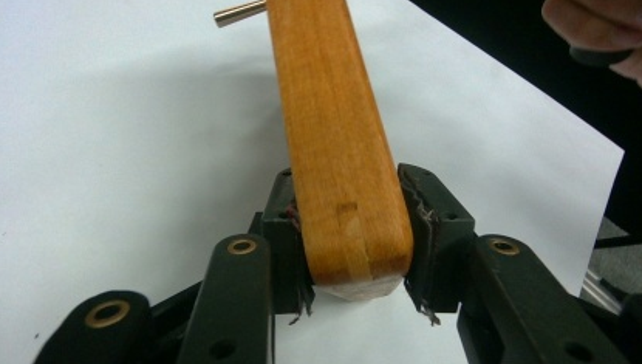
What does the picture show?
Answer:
A dark robotic gripper holds a smooth orange-brown wooden piece between its two jaws, over a white surface.
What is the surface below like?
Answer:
It is a plain white surface with a dark area beyond its edge.
What's the depth to pixel (40, 326)? In cm, please.
Answer:
13 centimetres
Is pixel (495, 189) nearer to the camera than the orange wood bar at pixel (334, 113), or the other way round?
Answer:
the orange wood bar at pixel (334, 113)
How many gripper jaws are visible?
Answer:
Two
